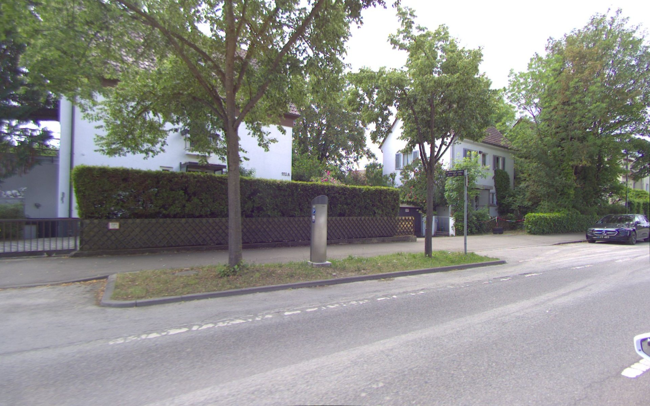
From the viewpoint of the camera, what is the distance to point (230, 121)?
680 cm

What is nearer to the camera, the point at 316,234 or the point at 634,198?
the point at 316,234

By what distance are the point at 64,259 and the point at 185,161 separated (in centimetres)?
668

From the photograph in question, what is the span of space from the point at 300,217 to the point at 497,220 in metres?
17.6

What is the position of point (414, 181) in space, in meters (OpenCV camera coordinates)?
(6.14, -1.60, 23.45)

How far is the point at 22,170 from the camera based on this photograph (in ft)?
46.4

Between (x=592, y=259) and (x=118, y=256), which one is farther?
(x=592, y=259)

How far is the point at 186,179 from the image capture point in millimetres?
10096

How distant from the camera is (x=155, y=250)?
32.0 feet

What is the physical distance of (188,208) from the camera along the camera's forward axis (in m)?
10.3

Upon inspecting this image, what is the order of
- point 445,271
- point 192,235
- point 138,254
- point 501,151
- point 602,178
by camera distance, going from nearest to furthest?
point 445,271, point 138,254, point 192,235, point 602,178, point 501,151

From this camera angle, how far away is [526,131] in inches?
948

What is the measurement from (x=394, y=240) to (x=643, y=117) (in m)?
21.6

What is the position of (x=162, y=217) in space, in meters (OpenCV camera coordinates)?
(-4.89, 0.35, 9.86)

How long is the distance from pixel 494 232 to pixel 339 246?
1223 centimetres

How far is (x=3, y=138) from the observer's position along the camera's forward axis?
14.1 metres

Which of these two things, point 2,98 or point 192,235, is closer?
point 192,235

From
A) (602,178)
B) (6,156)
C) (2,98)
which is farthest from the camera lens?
(602,178)

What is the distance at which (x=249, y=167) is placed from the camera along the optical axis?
55.8 feet

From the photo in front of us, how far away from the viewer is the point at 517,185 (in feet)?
87.7

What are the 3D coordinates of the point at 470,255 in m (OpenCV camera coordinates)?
(4.47, 1.51, 10.42)

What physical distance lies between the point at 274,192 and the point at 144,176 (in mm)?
4023

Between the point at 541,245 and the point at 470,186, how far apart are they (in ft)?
38.6
